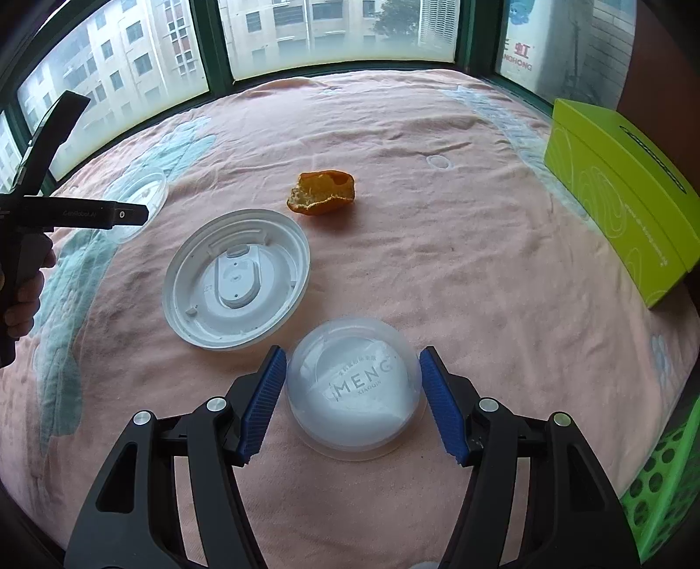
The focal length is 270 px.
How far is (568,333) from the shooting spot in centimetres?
12.5

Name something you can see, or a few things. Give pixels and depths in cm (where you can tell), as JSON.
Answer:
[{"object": "orange peel", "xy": [322, 193], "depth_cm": 18.0}, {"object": "clear domed cup", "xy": [355, 390]}, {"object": "lime-green box", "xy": [621, 197]}, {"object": "white plastic lid", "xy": [236, 280], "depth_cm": 15.4}, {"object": "green perforated basket", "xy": [665, 473]}]

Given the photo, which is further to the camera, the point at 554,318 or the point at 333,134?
the point at 333,134

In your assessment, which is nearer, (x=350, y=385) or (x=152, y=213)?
(x=350, y=385)

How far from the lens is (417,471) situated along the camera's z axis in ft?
0.316

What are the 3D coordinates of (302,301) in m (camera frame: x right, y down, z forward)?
(-0.027, 0.010, 0.149)

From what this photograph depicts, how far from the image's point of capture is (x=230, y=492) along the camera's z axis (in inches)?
1.61

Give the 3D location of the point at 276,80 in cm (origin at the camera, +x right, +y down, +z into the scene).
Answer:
(-14.4, -38.6, 39.2)

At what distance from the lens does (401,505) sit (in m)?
0.087

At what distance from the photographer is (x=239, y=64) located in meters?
0.404

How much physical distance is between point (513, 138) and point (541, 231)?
18.2 cm

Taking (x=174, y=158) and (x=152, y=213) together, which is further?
(x=174, y=158)

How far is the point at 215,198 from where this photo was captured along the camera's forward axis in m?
0.210

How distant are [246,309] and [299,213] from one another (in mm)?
75

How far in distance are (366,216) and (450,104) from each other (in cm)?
29.7

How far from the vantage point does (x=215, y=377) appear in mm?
125

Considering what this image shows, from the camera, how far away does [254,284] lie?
152mm

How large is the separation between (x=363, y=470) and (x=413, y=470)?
0.022m
